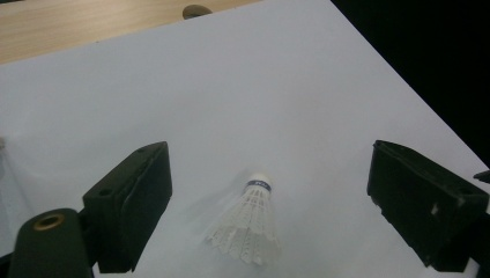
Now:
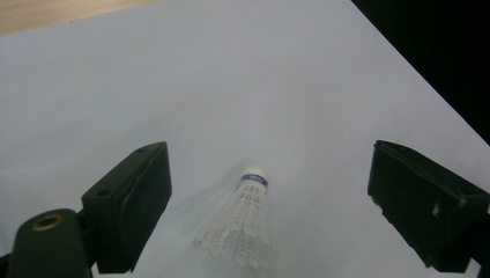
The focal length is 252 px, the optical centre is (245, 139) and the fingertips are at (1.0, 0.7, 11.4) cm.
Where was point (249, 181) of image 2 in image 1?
[254, 186]
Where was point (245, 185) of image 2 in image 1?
[251, 190]
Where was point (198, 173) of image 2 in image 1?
[207, 178]
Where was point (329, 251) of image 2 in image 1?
[328, 251]
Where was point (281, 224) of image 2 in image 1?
[283, 225]
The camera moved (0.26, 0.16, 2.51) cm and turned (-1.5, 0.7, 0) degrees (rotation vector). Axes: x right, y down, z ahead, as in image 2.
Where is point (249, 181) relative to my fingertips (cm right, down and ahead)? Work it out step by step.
In image 1: (254, 186)
Lens distortion: small
With the camera's turn undone = (254, 186) rotated by (1.5, -0.7, 0) degrees = (251, 179)
Disparity in x = 251 - 249 = 2 px, too small to triangulate
Depth ~ 22.1 cm
Right of the camera = (x - centre x) * depth / focal length = (249 - 245) * 22.1 / 252 = 0.4 cm
Down from the camera = (y - centre y) * depth / focal length = (181 - 139) * 22.1 / 252 = 3.7 cm
Offset = (right, down, depth) - fingertips = (0.4, 3.7, 22.1) - (1.0, 0.7, 11.4) = (-0.6, 3.0, 10.7) cm
Between the fingers? no
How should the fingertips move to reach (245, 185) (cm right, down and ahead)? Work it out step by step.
In image 1: (251, 190)
Lens distortion: small
With the camera's turn undone = (251, 190) rotated by (1.5, -0.7, 0) degrees = (248, 183)
Disparity in x = 248 - 245 = 3 px, too small to triangulate
Depth ~ 22.0 cm
Right of the camera = (x - centre x) * depth / focal length = (245 - 245) * 22.0 / 252 = 0.0 cm
Down from the camera = (y - centre y) * depth / focal length = (185 - 139) * 22.0 / 252 = 4.0 cm
Offset = (right, down, depth) - fingertips = (0.0, 4.0, 22.0) - (1.0, 0.7, 11.4) = (-1.0, 3.3, 10.6) cm
Between the fingers? no
